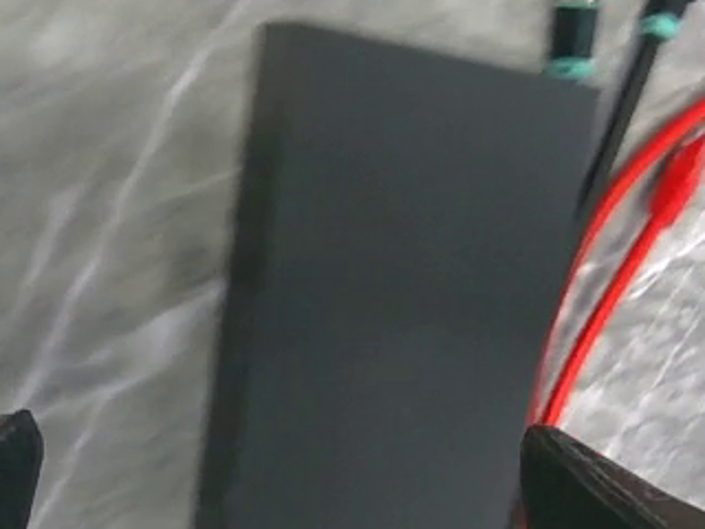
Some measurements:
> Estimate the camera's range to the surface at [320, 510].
It's about 9.4 in away.
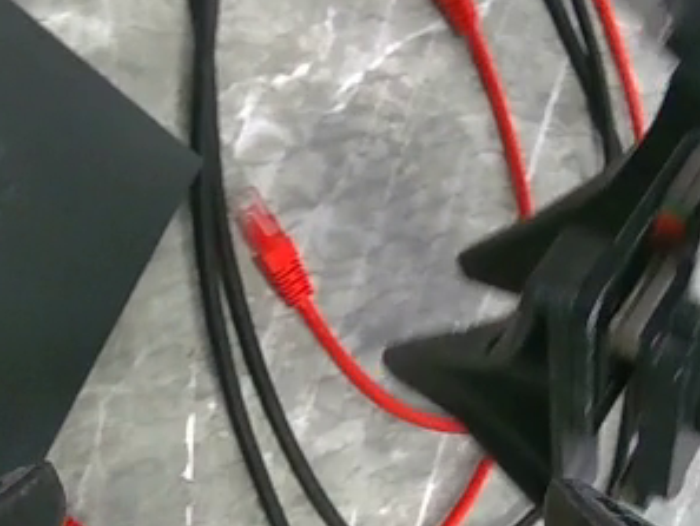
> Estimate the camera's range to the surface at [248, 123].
It's about 12.7 in away.
